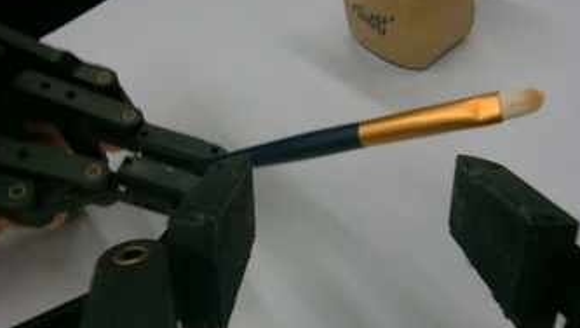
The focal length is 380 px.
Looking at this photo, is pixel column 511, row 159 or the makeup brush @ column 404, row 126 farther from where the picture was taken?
pixel column 511, row 159
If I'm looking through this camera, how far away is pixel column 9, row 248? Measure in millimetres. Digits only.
248
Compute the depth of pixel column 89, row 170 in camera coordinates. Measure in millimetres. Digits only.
137
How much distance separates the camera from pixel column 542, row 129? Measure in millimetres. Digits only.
187
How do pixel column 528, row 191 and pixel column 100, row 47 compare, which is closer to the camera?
pixel column 528, row 191
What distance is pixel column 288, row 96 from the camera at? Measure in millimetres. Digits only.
258
